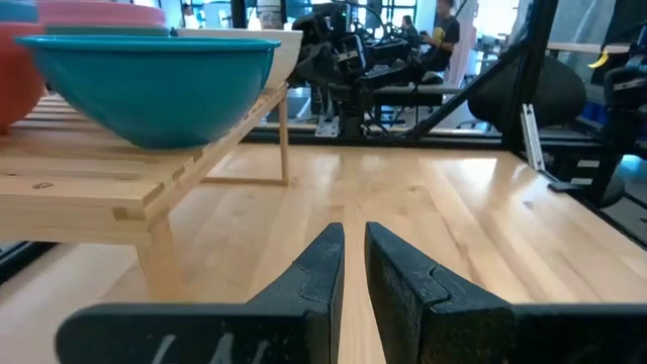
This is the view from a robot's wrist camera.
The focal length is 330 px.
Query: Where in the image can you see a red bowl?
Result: x=13, y=92
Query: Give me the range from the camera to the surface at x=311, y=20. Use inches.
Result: 22.1
